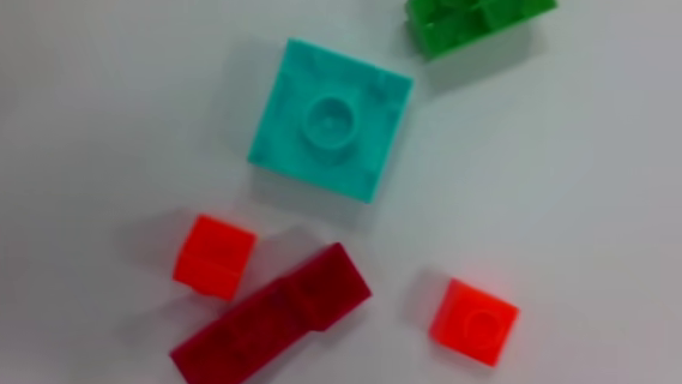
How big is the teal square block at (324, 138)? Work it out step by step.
Real size ≈ 3.1 cm
Opposite edges: (309, 182), (352, 58)
Apparent size = √((352 - 309)² + (182 - 58)²) = 131 px
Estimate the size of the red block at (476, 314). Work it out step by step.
Real size ≈ 1.6 cm
Opposite edges: (460, 352), (486, 293)
Apparent size = √((486 - 460)² + (352 - 293)²) = 64 px
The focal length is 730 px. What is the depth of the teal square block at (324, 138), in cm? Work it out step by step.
Depth = focal length × real size / apparent size = 730 × 3.1 / 131 = 17.3 cm
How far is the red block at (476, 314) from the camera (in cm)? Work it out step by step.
Depth = focal length × real size / apparent size = 730 × 1.6 / 64 = 18.2 cm
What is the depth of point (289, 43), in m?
0.173
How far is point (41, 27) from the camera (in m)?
0.185
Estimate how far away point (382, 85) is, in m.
0.176
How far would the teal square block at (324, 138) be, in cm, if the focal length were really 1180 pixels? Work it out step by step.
Depth = focal length × real size / apparent size = 1180 × 3.1 / 131 = 27.9 cm
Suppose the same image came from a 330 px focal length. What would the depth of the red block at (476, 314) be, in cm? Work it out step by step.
Depth = focal length × real size / apparent size = 330 × 1.6 / 64 = 8.2 cm
